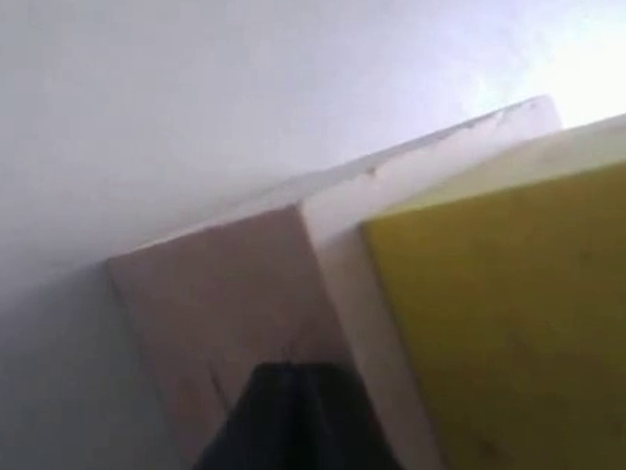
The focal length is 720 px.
Looking through the camera, the spot at (464, 217) is about 0.102 m away.
Seen from the camera, the yellow cube at (578, 376) lies at a depth of 0.098 m.
The distance between the lens and the large cube at (217, 318) is 0.141 m.
The camera's distance to the spot at (90, 11) comes out to 0.184 m.
In the comparison between the spot at (277, 299) and the spot at (218, 143), the closer to the camera is the spot at (277, 299).
Along the camera's viewing axis, the spot at (72, 67) is 0.178 m out.
